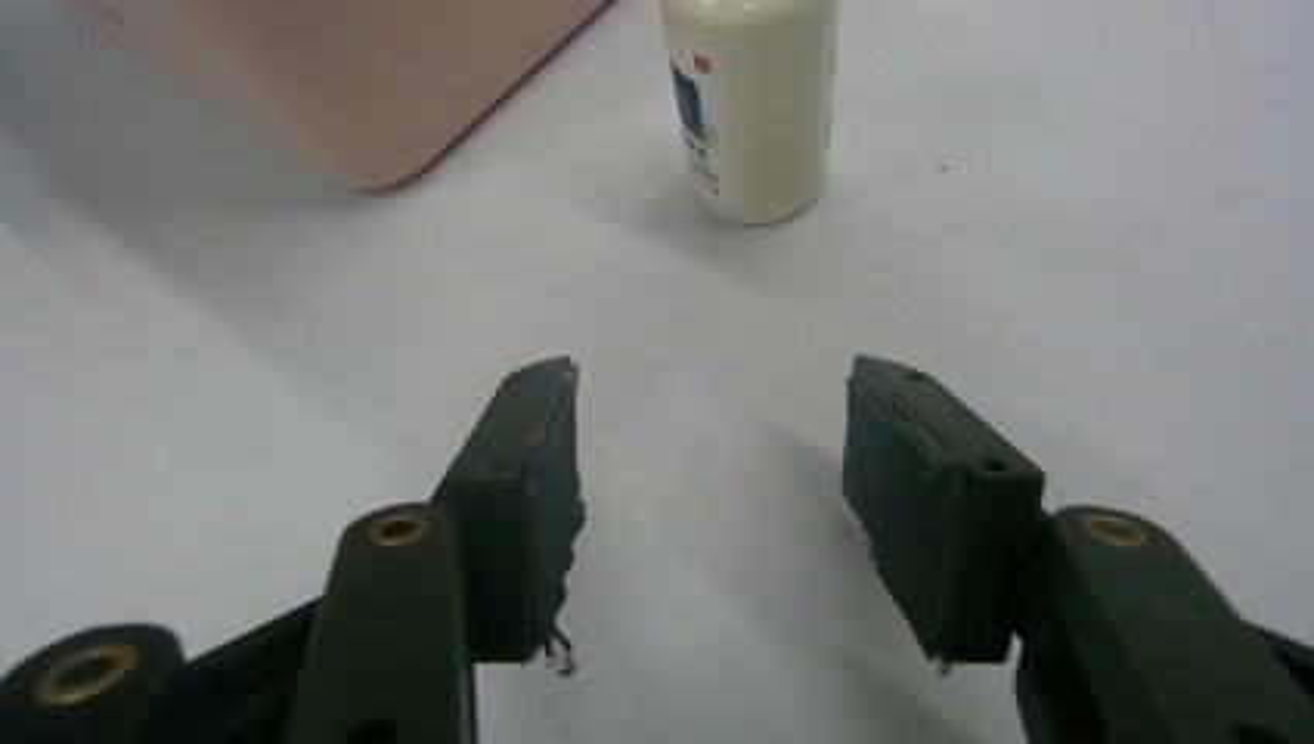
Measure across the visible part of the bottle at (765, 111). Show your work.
Physical size ≈ 3.0 cm
Edges: (680, 111), (832, 111)
Size in pixels = 832 - 680 = 152 px
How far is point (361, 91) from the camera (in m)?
0.150
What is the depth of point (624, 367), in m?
0.141
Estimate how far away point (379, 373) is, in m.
0.152
